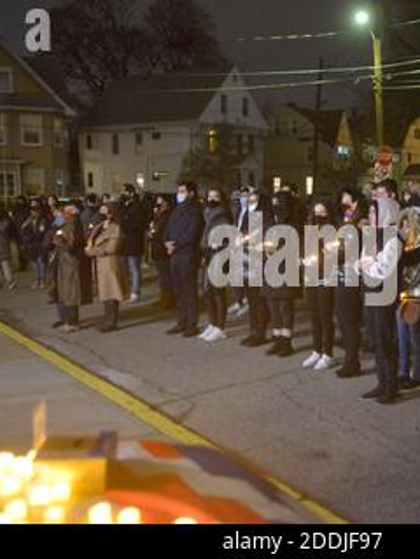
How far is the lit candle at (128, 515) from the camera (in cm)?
251.4
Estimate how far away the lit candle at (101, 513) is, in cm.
253.7
